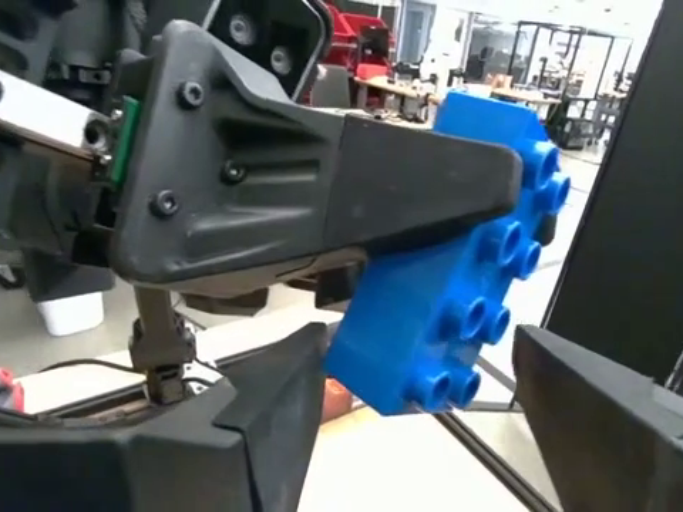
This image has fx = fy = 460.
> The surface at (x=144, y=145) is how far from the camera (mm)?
98 mm.
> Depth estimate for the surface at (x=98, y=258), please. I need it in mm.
155 mm.
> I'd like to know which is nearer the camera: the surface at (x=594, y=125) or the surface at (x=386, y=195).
The surface at (x=386, y=195).
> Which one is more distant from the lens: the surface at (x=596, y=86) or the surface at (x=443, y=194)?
The surface at (x=596, y=86).
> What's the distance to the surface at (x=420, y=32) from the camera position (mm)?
4900 mm.
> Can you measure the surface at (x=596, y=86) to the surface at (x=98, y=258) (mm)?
6225 mm.
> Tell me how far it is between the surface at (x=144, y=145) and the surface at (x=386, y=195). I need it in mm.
51 mm.
